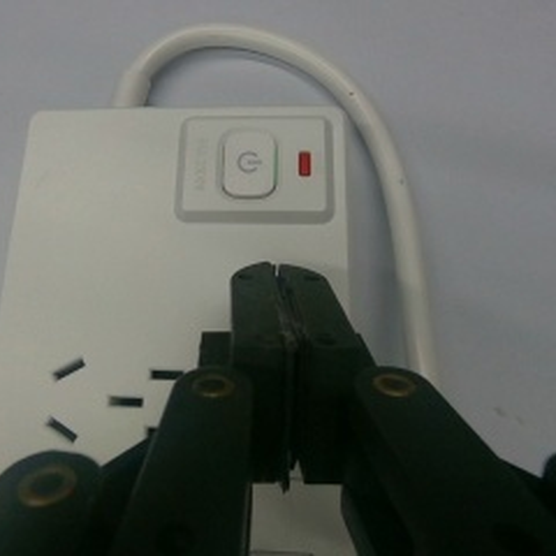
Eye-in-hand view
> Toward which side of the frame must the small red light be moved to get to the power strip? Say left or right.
left
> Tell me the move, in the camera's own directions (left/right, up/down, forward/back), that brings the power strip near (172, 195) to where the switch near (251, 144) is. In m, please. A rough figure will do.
0.02 meters to the right / 0.01 meters up / 0.00 meters back
